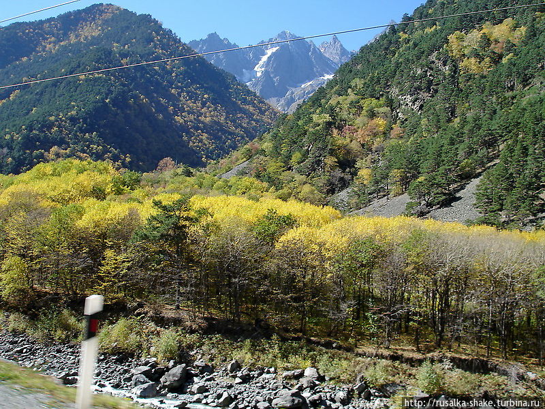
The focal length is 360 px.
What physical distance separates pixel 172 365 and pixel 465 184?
48300 millimetres

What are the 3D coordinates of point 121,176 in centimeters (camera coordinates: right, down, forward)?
(-2508, -459, 6012)

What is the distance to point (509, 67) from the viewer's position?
67.4 metres

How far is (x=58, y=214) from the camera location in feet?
90.9

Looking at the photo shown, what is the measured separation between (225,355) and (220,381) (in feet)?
9.45

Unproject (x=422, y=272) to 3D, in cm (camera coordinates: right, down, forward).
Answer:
(936, 423, 2255)

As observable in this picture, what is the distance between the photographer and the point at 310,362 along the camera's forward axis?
2052 centimetres

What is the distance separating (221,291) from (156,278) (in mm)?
5183

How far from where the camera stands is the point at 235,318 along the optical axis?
82.8ft

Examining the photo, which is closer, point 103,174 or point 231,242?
point 231,242

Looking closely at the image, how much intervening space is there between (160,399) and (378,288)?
46.7 feet

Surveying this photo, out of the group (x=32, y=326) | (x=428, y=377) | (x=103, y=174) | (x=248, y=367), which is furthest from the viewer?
(x=103, y=174)

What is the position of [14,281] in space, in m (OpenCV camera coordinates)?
(-17.60, 5.23, 24.69)

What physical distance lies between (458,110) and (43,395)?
79.1m

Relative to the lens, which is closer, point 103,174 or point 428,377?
point 428,377

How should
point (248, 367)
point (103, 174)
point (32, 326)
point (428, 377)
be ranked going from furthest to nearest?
point (103, 174), point (32, 326), point (248, 367), point (428, 377)

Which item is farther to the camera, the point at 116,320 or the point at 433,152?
the point at 433,152

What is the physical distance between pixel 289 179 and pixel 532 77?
1846 inches

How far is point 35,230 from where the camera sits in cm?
2683

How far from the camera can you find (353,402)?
16562mm

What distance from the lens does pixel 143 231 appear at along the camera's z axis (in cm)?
2536

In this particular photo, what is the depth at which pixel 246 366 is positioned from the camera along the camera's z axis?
2025 centimetres

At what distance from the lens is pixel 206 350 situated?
21891mm
